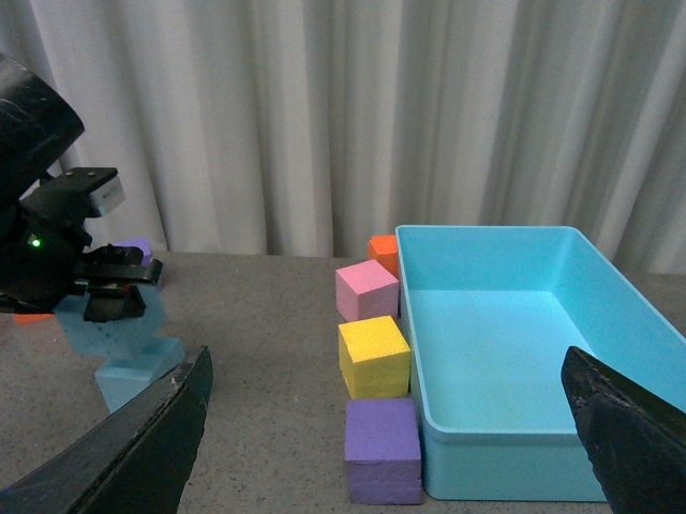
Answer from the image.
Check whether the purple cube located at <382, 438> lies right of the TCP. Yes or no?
Yes
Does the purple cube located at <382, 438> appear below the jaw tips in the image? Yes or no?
Yes
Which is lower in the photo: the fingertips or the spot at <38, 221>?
The fingertips
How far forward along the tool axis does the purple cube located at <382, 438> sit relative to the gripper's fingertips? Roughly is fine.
14 cm
